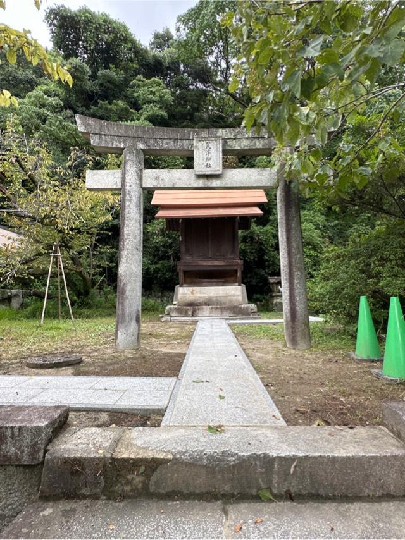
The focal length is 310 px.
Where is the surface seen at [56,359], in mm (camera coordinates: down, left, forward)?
(1192, 1950, 4113)

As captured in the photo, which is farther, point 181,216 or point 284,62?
point 181,216

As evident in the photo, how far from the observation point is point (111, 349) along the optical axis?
506 centimetres

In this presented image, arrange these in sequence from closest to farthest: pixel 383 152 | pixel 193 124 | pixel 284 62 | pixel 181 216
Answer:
1. pixel 284 62
2. pixel 383 152
3. pixel 181 216
4. pixel 193 124

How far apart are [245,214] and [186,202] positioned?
2239 mm

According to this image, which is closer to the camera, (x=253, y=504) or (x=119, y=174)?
(x=253, y=504)

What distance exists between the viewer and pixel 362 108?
2.83 meters

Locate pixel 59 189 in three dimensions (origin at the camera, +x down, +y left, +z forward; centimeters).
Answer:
(-224, 396, 857)

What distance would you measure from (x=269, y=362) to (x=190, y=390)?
1.65 meters

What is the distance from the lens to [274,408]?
2385 mm

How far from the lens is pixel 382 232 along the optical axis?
17.3ft

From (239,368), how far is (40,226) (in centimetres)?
750

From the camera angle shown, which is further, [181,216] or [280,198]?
[181,216]

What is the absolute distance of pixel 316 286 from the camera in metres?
6.32

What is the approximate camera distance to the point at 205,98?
1962 cm

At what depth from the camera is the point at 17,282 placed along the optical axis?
1199cm

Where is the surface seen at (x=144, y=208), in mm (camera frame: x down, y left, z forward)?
(-3301, 3130, 16703)

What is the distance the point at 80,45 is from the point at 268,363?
78.0 feet

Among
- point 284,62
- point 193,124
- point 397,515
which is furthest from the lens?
point 193,124

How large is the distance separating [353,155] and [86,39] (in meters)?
23.2

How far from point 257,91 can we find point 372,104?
245 inches

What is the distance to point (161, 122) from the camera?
1775cm

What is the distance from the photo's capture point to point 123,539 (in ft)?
4.19
